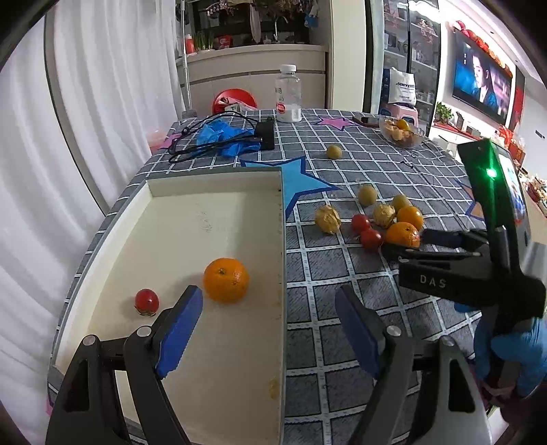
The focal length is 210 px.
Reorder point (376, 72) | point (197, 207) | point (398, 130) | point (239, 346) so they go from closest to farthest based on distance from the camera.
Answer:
point (239, 346) → point (197, 207) → point (398, 130) → point (376, 72)

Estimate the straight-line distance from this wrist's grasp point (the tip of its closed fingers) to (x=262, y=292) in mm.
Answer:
53

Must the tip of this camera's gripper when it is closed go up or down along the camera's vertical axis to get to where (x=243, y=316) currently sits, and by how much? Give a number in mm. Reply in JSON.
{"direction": "down", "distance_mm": 34}

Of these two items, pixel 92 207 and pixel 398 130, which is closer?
pixel 398 130

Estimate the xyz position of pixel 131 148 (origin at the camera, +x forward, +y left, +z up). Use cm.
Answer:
(71.6, 59.2, 36.8)

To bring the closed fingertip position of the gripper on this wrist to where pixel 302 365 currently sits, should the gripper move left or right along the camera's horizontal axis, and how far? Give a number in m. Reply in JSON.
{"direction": "right", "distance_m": 0.026}

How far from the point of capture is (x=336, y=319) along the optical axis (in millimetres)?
159

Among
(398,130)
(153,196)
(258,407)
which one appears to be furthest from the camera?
(398,130)

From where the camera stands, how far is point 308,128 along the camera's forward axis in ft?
1.519

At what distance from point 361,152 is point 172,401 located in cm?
46.8

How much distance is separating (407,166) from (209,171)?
360 mm

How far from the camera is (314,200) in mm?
266

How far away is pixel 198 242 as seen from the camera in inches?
8.82

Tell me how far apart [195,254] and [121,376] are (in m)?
0.149

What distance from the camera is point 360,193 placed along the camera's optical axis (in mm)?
249

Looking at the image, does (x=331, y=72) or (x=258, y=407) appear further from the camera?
(x=331, y=72)

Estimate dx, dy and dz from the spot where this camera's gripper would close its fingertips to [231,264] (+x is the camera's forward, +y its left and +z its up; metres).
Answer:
(0.035, 0.029, 0.011)

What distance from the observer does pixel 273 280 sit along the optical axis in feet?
0.617

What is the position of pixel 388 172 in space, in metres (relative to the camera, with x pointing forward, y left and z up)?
(0.314, -0.212, 0.107)

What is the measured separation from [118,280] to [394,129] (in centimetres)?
58.1

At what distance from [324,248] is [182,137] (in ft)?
1.481

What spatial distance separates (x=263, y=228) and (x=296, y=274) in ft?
0.221

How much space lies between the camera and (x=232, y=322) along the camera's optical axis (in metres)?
0.161

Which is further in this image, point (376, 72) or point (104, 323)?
point (376, 72)

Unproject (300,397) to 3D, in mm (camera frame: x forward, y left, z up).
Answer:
(118, -24, -119)

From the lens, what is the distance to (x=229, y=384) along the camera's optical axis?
4.93 inches

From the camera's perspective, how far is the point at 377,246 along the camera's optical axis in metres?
0.200
